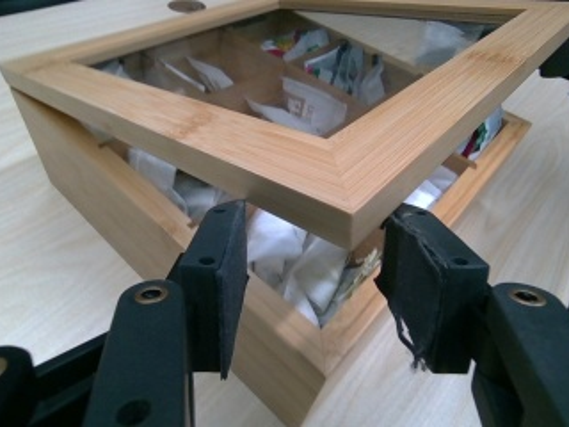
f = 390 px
Operator: how far away is the lid at column 335, row 169 from the camera in this shot
Answer in millimetres.
Robot: Roughly 95 millimeters from the viewpoint.
Operator: By how much does the camera's distance to the spot at column 70, row 121 exceed its distance to the spot at column 315, row 303 (millimetres)?
Robot: The spot at column 70, row 121 sits 31 millimeters further back.
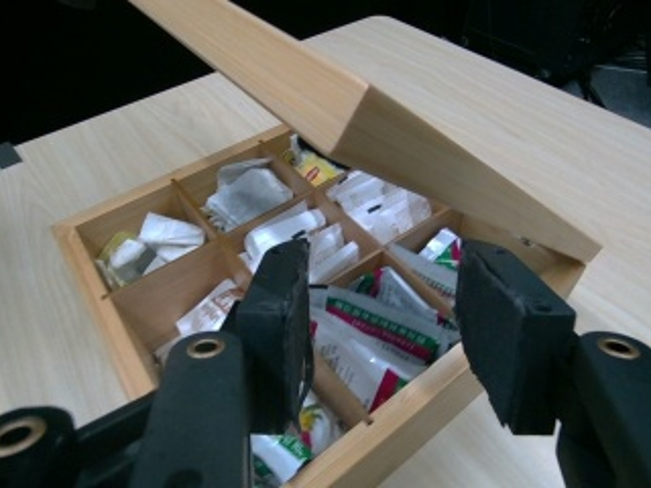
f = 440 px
Operator: how far away is the box wall at column 119, row 326 from the camera in this shot
Answer in millimetres.
Robot: Roughly 231 millimeters from the viewpoint.
Operator: By how much does the camera's distance to the spot at column 405, row 96 exceed its distance to the spot at column 562, row 177 (millimetres)?
Robot: The spot at column 405, row 96 sits 109 millimeters further back.
